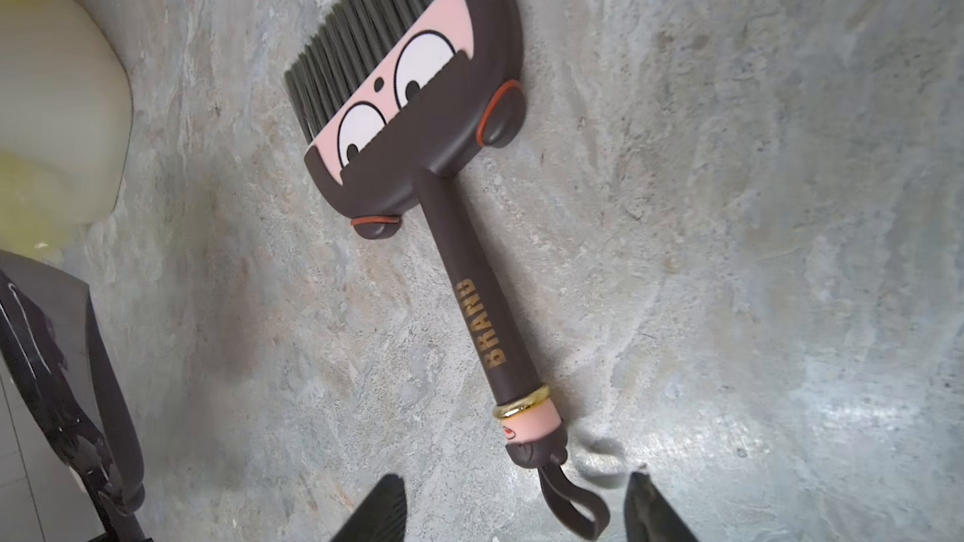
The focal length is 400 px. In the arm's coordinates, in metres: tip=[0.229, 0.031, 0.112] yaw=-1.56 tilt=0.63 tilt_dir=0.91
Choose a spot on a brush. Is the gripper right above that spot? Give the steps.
Brush: pixel (404, 74)
Spot straight below the gripper: (611, 369)
Gap right in the image ≈ -0.102 m
Gap up in the image ≈ 0.134 m
Image right, in the arm's axes = (cos(yaw), sin(yaw)) = (cos(-1.56), sin(-1.56)) = (0.011, -1.000)
Image up, in the arm's axes = (-sin(yaw), cos(yaw)) = (1.000, 0.011)
Move = gap right × image right + gap up × image up = -0.102 × (0.011, -1.000) + 0.134 × (1.000, 0.011) = (0.133, 0.103) m
Target = tip + move = (0.229, 0.031) + (0.133, 0.103) = (0.362, 0.134) m
Distance to move = √(0.133² + 0.103²) = 0.168 m
Lined up (within 0.02 m)? 0.168 ≥ 0.02, so no
